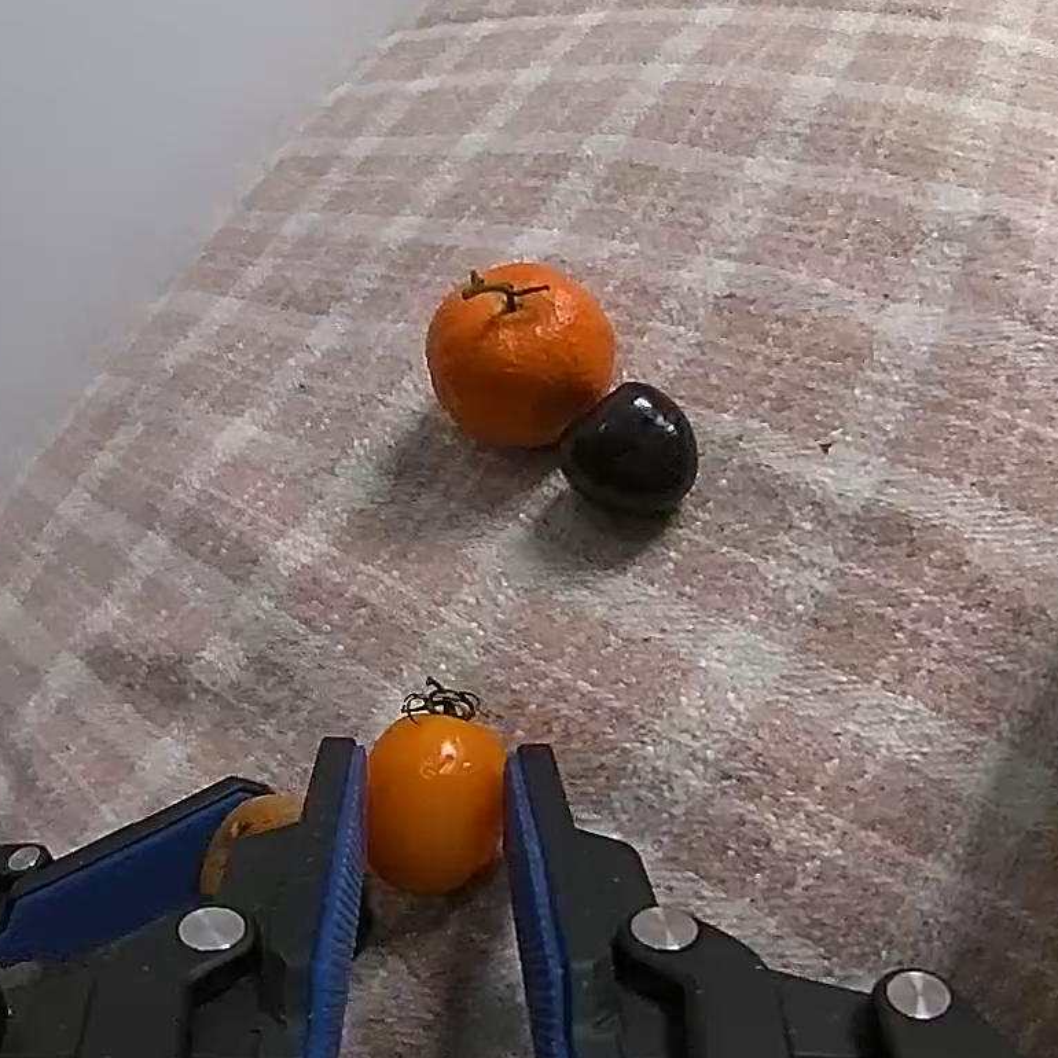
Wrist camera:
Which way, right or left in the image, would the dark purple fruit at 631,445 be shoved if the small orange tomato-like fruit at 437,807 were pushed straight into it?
right
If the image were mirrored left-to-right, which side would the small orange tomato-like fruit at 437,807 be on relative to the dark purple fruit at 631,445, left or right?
right
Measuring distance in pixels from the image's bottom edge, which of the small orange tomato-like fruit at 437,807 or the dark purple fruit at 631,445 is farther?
the dark purple fruit
